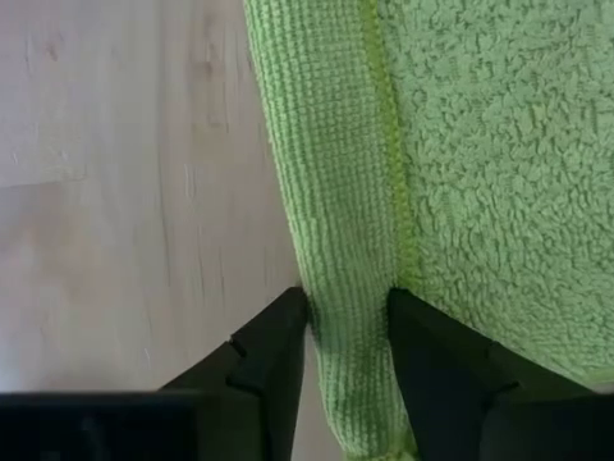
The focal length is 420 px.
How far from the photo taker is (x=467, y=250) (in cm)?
10.0

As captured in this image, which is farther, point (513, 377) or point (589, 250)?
point (589, 250)

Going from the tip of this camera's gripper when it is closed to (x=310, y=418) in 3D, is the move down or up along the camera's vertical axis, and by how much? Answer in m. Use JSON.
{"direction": "down", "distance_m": 0.030}

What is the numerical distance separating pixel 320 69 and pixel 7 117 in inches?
2.83

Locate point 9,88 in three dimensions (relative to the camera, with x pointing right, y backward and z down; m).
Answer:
(-0.067, -0.093, -0.032)

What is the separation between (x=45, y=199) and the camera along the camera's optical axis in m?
0.10

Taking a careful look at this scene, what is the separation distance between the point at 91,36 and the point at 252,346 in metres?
0.07

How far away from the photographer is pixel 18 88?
0.09m

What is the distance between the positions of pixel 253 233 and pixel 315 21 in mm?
49

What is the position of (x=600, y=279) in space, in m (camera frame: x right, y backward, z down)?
(0.071, -0.099, 0.012)

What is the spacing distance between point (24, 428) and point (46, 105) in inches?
3.20

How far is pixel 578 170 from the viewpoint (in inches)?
3.71

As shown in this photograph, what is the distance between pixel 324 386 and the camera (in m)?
0.11

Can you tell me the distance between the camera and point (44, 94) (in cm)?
9.3

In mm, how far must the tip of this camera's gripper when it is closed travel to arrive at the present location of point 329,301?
11

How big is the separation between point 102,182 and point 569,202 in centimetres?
10.9

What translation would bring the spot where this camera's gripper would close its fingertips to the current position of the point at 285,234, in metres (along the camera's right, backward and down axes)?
(-0.016, 0.010, -0.019)

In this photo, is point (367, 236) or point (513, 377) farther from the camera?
point (367, 236)

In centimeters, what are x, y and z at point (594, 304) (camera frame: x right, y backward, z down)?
(7.0, -10.0, 1.8)

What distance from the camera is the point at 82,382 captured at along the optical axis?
0.11 m

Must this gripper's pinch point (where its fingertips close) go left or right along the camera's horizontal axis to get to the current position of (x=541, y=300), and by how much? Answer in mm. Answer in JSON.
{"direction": "right", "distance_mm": 47}

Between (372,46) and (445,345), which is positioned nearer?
(445,345)

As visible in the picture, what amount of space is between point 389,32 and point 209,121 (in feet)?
0.15

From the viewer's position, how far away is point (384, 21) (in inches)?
3.65

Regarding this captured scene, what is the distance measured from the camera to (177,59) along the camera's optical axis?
0.09 m
